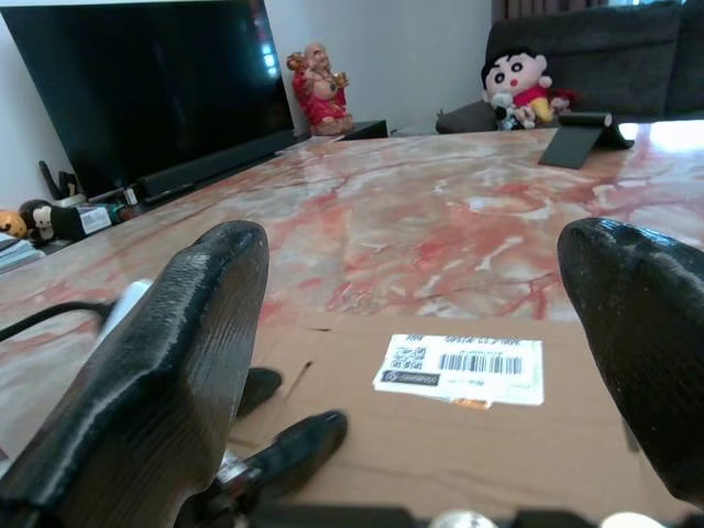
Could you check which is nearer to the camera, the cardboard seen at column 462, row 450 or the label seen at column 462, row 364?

The cardboard.

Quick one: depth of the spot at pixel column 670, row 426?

6.9 centimeters.

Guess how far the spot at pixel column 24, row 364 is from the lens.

38.9 centimeters.

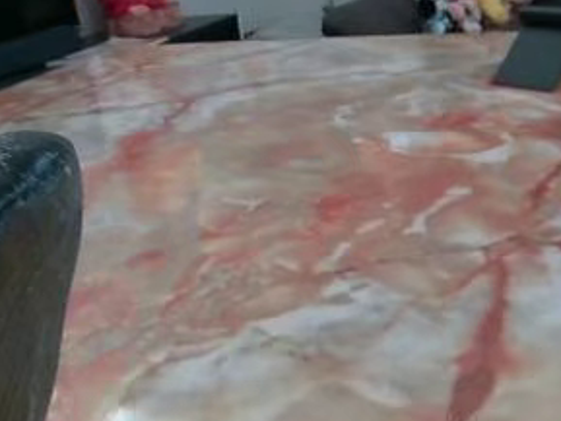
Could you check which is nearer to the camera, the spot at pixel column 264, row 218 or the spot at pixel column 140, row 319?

The spot at pixel column 140, row 319.

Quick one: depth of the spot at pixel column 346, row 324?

36.8 centimeters.

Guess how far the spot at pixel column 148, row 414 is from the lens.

32.3 centimeters.

